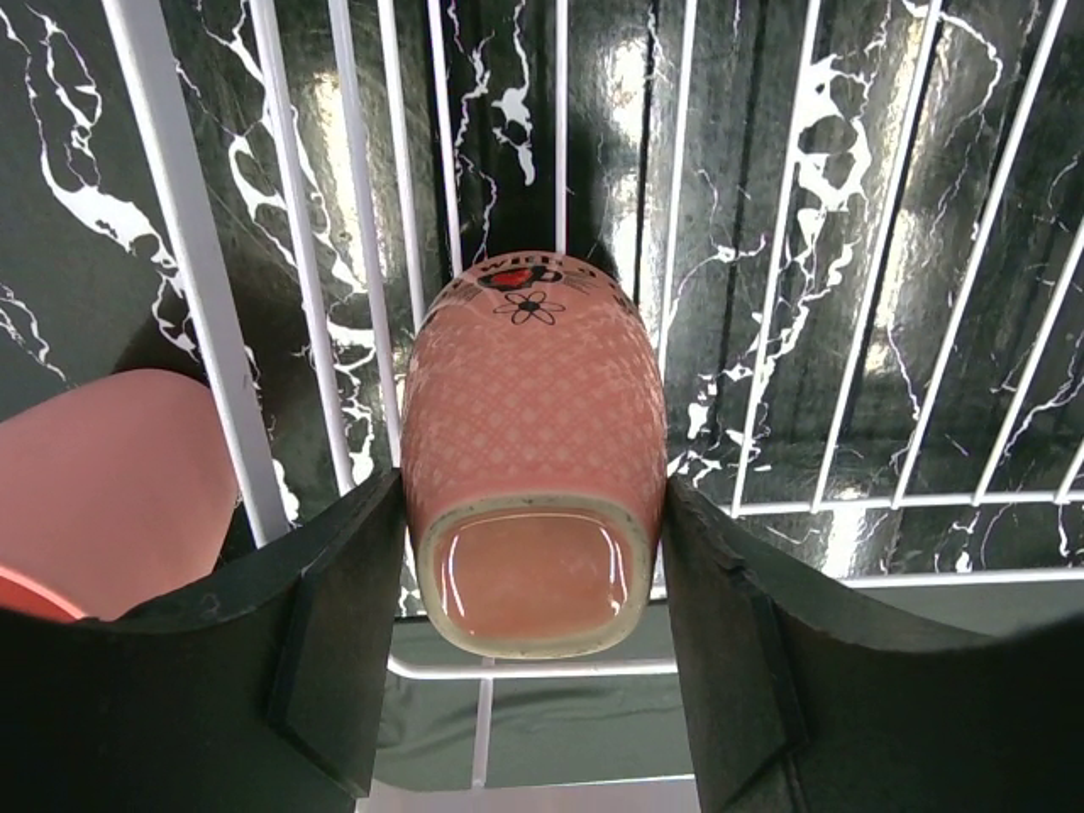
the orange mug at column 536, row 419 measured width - 5.3cm
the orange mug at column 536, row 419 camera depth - 12.3cm
